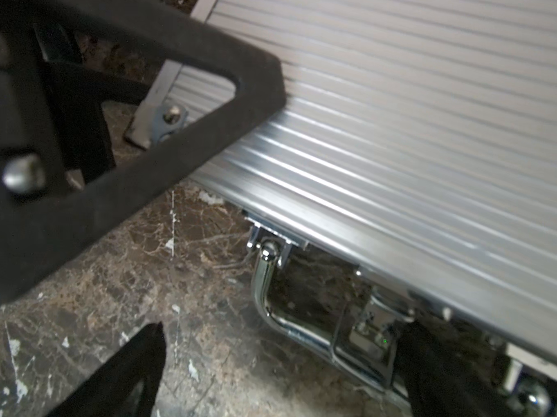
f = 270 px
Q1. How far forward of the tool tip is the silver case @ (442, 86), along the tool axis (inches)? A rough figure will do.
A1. 1

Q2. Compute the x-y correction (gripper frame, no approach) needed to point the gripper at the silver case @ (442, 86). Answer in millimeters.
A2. 47 to the right and 75 up

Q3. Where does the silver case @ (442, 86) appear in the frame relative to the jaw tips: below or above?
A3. above

